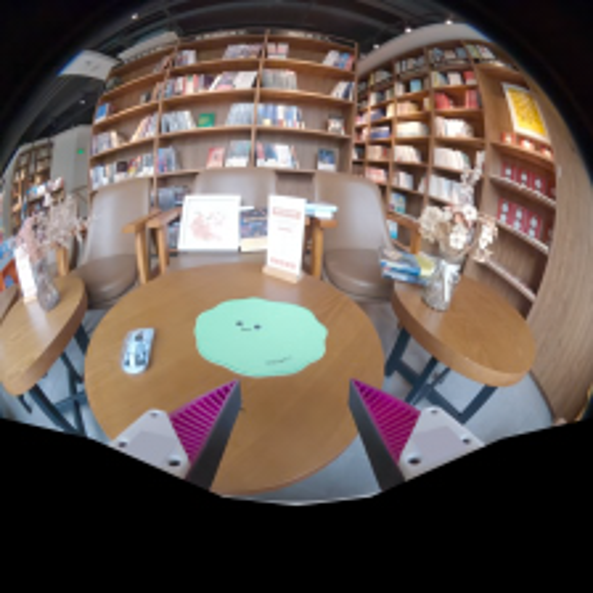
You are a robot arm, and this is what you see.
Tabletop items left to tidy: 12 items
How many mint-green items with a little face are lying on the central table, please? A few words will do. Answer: Just one
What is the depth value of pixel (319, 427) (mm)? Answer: Somewhere near 268 millimetres.
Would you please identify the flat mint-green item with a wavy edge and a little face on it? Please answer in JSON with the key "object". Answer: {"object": "mat"}
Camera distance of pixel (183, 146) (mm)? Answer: Close to 1670 millimetres.
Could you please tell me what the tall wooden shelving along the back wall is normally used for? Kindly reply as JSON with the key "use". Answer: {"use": "storing and displaying books"}
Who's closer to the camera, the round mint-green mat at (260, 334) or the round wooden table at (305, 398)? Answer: The round wooden table sits closer.
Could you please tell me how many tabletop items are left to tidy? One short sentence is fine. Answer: There are 12 items left to tidy.
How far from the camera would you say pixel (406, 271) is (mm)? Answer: Estimated at 687 millimetres.
